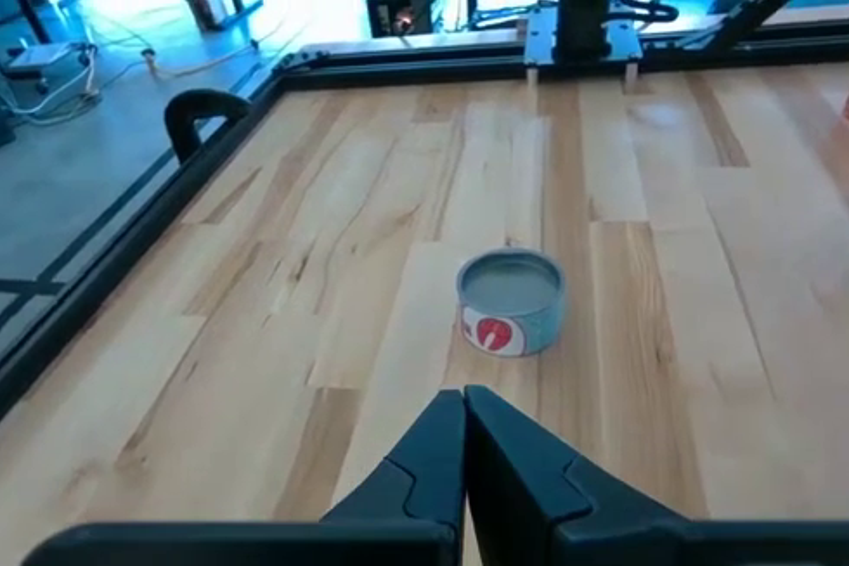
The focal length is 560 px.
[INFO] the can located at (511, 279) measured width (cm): 6.0
